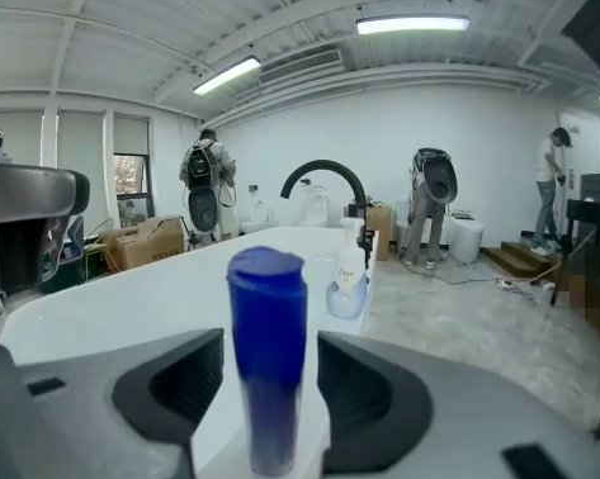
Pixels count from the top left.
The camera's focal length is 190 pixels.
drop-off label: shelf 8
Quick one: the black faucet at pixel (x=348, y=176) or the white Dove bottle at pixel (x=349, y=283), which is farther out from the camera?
That would be the black faucet.

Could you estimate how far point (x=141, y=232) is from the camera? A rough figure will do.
Its depth is about 1.8m.

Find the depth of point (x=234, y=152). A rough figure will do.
It's 3.5m away.

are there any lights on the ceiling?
yes, there are lights on the ceiling.

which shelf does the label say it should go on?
shelf 8

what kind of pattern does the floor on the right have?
grey and white, marble-like

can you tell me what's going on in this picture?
a gripper holds a blue bottle over a white tub with a black faucet, while a few people stand around in a bright white-walled room.

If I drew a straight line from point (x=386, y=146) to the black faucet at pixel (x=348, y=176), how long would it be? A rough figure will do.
Best guess: 2.7m.

